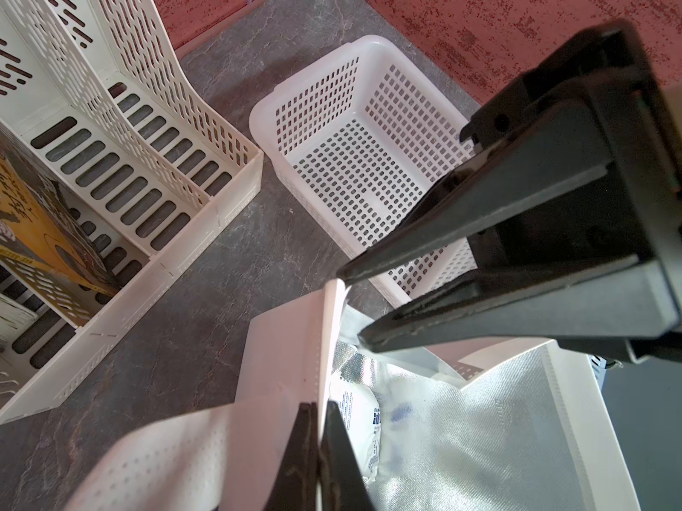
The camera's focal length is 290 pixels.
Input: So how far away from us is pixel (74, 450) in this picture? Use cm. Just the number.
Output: 27.1
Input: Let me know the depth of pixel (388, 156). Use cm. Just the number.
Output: 49.2
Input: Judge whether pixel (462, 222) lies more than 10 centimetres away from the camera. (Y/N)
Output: N
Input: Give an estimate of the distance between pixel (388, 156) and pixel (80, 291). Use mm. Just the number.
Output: 461
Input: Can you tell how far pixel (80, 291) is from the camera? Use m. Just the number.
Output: 0.301
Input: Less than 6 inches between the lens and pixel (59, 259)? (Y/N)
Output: N
